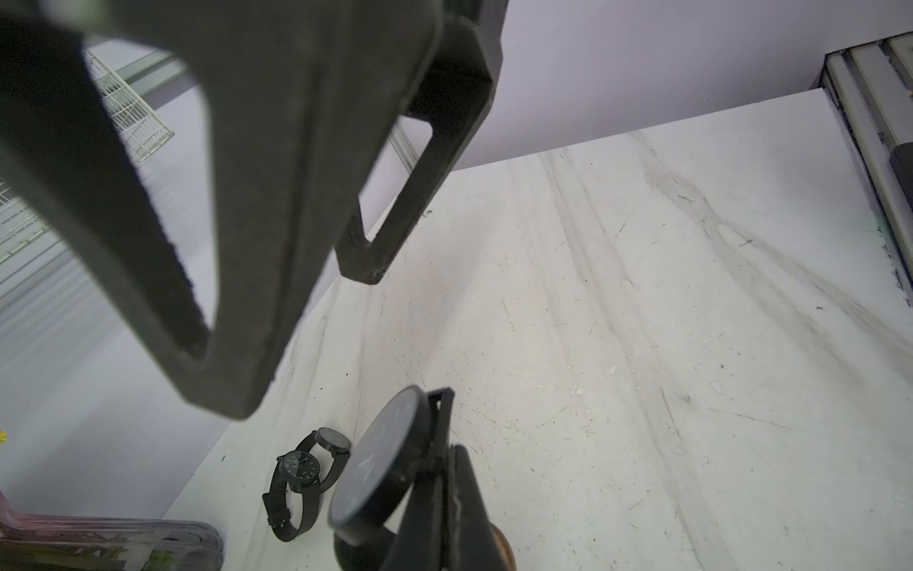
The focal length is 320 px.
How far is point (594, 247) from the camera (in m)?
0.397
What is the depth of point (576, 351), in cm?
32.1
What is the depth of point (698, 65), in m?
0.473
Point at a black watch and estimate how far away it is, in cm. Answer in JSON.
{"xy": [296, 472], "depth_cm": 32.8}
